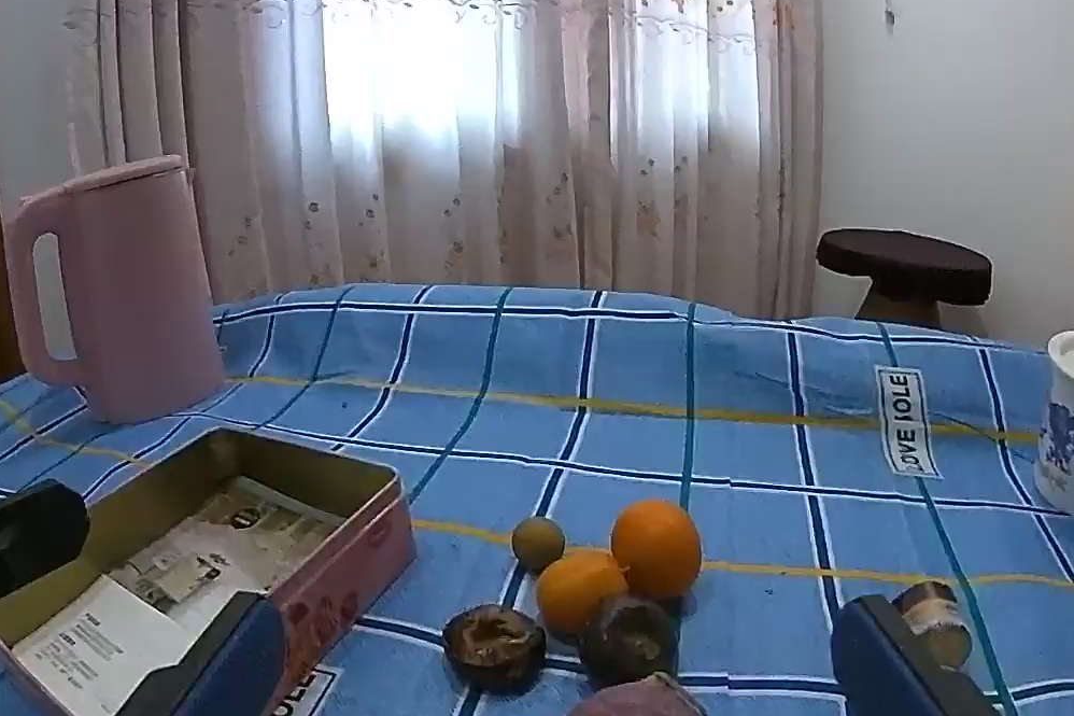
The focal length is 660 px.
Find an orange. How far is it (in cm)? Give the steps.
Position in the image: (653, 538)
Endpoints: (635, 502), (681, 596)
Apparent size = √((681 − 635)² + (596 − 502)²) = 105 px
Physical size ≈ 4.8 cm
Distance from the camera = focal length × physical size ÷ apparent size = 660 × 4.8 ÷ 105 = 30.2 cm
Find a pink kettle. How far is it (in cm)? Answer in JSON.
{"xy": [132, 270], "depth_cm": 45.2}
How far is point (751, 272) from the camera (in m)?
2.177
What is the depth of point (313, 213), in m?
1.144
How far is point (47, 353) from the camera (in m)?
0.429
